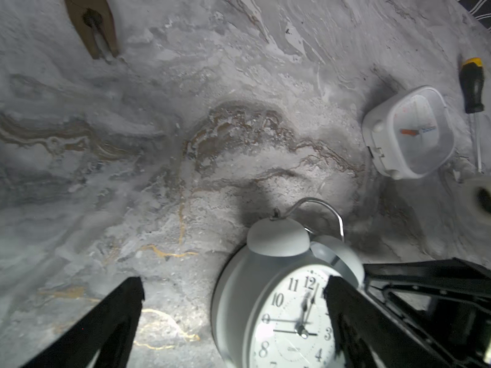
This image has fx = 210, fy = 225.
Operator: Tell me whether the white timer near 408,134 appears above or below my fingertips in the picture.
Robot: The white timer near 408,134 appears above the fingertips in the picture.
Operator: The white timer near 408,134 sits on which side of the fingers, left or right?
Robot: That's right.
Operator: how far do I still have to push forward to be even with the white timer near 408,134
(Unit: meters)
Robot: Still 0.172 meters.
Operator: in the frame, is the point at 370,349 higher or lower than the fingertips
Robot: In the frame, the point at 370,349 appears lower than the fingertips.
